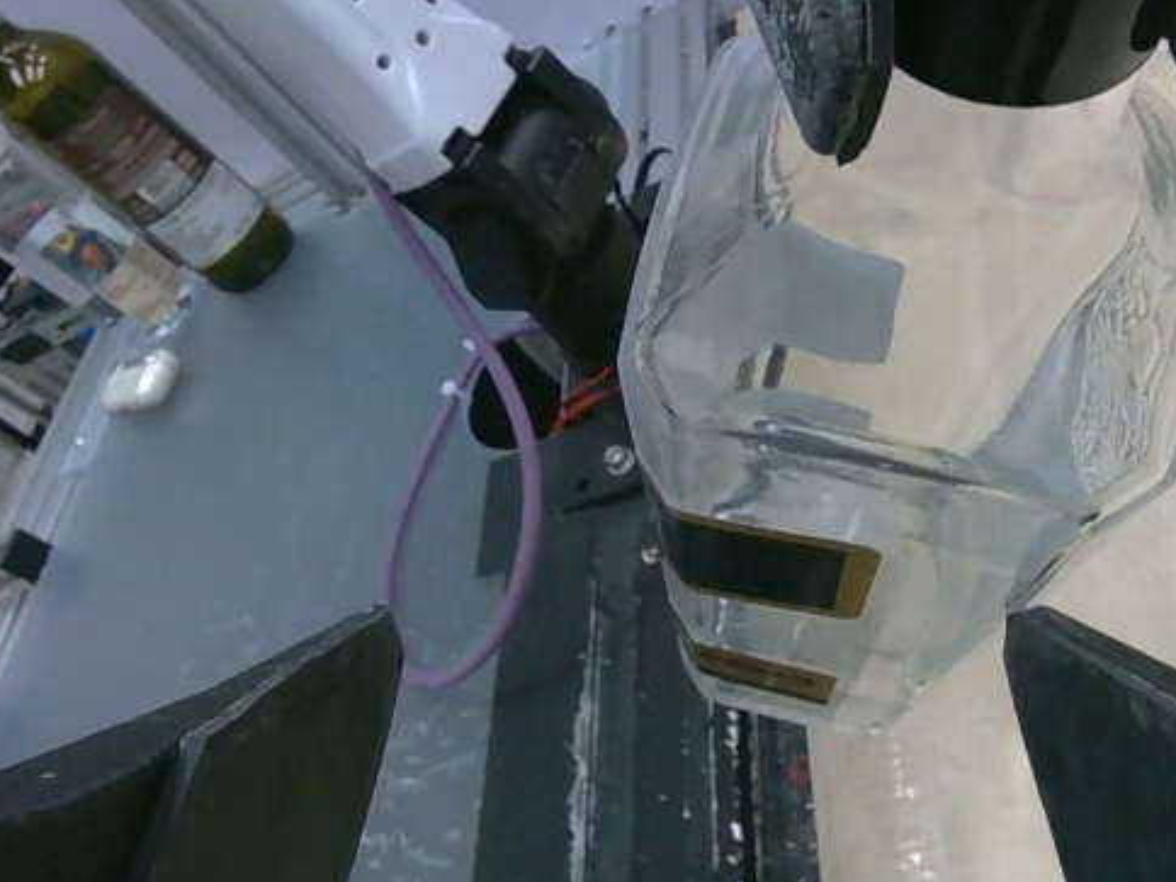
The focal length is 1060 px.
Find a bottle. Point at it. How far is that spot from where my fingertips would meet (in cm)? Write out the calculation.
Where the fingertips would meet: at (701, 621), depth ≈ 14.6 cm
Bottle: at (59, 93), depth ≈ 65.2 cm
Forward = object depth - fingertip depth = 65.2 - 14.6 = 50.6 cm
Right of the fingertips ≈ -40.9 cm
Down from the fingertips ≈ -20.2 cm
Straight-line distance = √(forward² + right² + down²) = √(50.6² + (-40.9)² + (-20.2)²) = 68.1 cm
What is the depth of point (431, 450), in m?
0.553
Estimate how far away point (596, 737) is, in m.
0.400
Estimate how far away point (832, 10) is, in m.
0.079
